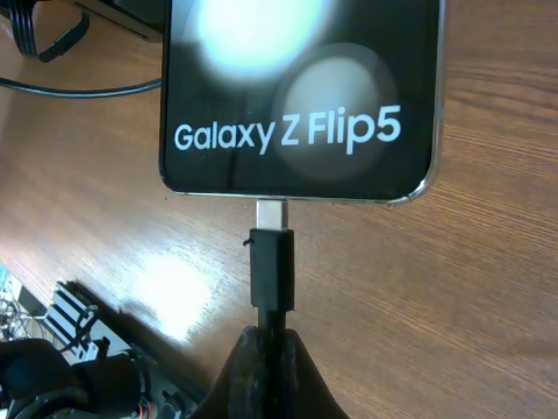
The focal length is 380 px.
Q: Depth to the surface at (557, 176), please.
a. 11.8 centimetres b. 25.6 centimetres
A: b.
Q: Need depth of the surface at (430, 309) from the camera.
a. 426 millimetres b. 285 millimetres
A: b.
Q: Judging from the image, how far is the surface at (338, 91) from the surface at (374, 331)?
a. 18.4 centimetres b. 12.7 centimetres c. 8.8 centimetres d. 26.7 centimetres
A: d.
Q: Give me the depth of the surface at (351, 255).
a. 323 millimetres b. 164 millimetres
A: a.
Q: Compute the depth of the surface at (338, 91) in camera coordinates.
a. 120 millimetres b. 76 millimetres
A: b.
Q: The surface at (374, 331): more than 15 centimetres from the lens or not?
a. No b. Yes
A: b.
